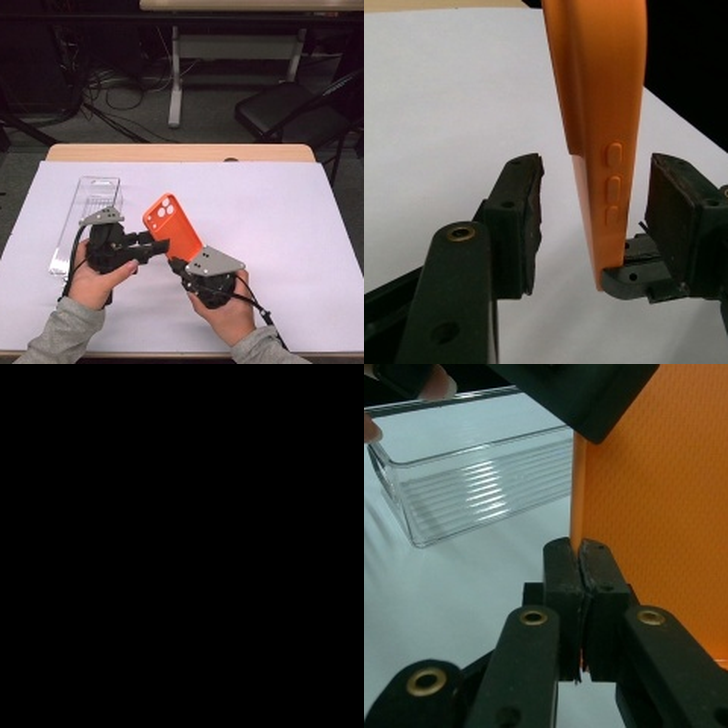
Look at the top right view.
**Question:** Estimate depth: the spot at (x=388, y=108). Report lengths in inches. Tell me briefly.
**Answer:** 11.8 inches from the camera.

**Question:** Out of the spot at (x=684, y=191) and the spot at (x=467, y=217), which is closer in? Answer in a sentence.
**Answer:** That would be the spot at (x=684, y=191).

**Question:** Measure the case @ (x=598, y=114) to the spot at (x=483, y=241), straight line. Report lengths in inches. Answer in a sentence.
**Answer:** It comes to 1.4 inches.

